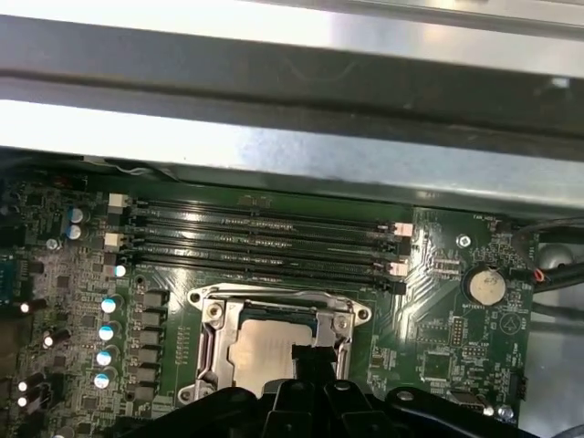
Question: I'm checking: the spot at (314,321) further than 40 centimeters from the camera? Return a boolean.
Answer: False

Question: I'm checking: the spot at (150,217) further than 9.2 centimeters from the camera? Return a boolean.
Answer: True

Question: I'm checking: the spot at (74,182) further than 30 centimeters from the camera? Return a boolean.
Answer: False

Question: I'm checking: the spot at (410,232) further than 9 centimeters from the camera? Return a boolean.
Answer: True

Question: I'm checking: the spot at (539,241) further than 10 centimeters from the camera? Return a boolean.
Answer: True

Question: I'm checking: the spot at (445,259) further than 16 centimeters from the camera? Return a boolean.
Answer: True

